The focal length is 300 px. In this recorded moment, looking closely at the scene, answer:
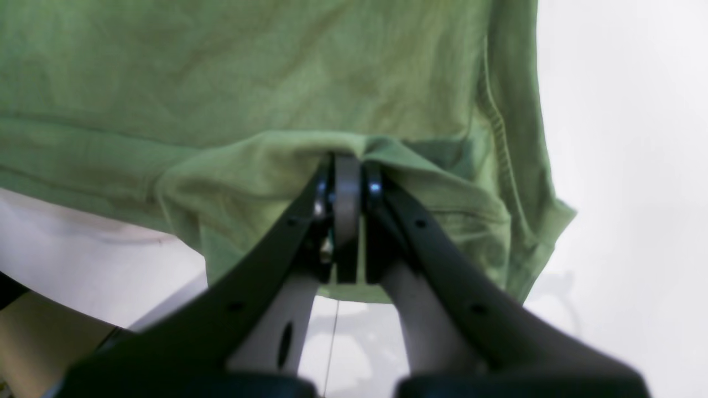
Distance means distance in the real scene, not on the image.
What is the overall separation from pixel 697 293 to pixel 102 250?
15.98 inches

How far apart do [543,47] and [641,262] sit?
0.130 m

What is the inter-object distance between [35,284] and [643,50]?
0.479 metres

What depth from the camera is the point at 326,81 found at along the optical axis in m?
0.164

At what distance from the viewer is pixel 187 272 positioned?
234 mm

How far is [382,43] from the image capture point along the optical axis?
0.156 meters

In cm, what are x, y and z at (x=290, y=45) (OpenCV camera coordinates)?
(-3.5, -8.3, 16.4)

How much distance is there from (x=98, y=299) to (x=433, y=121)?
31.9cm

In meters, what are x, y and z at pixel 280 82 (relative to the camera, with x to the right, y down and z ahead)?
(-0.040, -0.063, 0.163)

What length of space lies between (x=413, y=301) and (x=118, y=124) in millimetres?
213

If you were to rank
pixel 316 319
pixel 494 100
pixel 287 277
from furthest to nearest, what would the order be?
pixel 316 319
pixel 494 100
pixel 287 277

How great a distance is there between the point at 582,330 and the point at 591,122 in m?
0.129

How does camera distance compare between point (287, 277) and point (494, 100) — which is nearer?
point (287, 277)

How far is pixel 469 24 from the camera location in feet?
0.464

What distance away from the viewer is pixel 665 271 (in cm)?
16.5

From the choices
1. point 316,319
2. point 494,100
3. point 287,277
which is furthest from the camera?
point 316,319

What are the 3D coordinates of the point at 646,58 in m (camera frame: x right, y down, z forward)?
(0.132, -0.064, 0.135)

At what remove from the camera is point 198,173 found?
6.55 inches

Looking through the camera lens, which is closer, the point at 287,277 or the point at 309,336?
the point at 287,277

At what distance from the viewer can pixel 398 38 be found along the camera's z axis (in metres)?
0.153

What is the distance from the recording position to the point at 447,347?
6.0cm

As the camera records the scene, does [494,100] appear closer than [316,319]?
Yes

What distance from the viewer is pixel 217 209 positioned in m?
0.170
